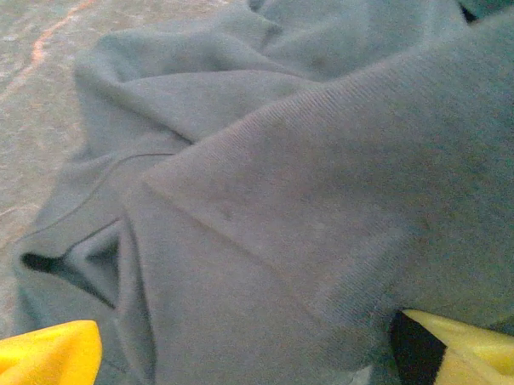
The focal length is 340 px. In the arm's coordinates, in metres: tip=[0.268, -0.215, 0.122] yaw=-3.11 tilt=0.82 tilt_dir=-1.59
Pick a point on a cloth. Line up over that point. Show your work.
Cloth: pixel (291, 174)
Where the gripper would land: (243, 329)
Offset right in the picture ≈ 0.013 m
Offset up in the picture ≈ 0.043 m
Picture right, in the arm's axes = (cos(yaw), sin(yaw)) = (cos(-3.11), sin(-3.11)) = (-1.000, -0.032)
Picture up, in the arm's axes = (-sin(yaw), cos(yaw)) = (0.032, -1.000)
Move = offset right × picture right + offset up × picture up = 0.013 × (-1.000, -0.032) + 0.043 × (0.032, -1.000) = (-0.012, -0.043) m
Goal = tip + move = (0.268, -0.215) + (-0.012, -0.043) = (0.256, -0.258) m
Distance to move = √((-0.012)² + (-0.043)²) = 0.045 m
Lined up to begin with (within 0.02 m)? 0.045 ≥ 0.02, so no
